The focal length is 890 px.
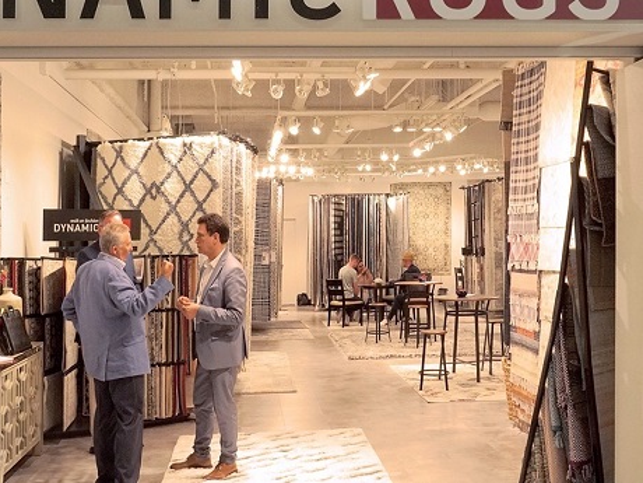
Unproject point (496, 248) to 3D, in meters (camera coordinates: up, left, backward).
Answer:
(-0.13, -3.33, -16.83)

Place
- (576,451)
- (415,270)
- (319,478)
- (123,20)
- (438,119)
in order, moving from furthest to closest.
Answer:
(415,270) > (438,119) > (319,478) > (576,451) > (123,20)

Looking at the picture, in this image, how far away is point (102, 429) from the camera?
504cm

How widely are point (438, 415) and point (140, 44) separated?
528 cm

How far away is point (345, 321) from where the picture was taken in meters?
17.3

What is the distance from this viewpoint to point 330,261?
1918 cm

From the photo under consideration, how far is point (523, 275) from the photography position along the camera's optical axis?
5769 millimetres

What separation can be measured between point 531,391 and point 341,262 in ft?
44.6

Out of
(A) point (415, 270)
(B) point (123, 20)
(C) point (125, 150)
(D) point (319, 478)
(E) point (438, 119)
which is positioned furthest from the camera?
(A) point (415, 270)

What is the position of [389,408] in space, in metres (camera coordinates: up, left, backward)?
(-1.54, -0.63, -8.25)

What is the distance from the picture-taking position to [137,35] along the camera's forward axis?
3.27 meters

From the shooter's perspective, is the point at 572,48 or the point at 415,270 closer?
the point at 572,48

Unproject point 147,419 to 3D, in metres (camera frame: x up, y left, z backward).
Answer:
(-1.48, 1.45, -7.55)

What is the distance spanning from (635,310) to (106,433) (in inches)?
117

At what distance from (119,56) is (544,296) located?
9.71 ft

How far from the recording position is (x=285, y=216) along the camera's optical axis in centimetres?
2174

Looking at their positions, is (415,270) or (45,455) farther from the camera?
(415,270)

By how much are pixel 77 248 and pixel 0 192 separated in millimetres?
769

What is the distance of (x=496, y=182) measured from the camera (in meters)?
17.0

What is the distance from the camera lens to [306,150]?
2021cm

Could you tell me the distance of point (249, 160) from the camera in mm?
9539

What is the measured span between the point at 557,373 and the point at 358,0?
2.21 m

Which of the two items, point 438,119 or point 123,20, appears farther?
point 438,119
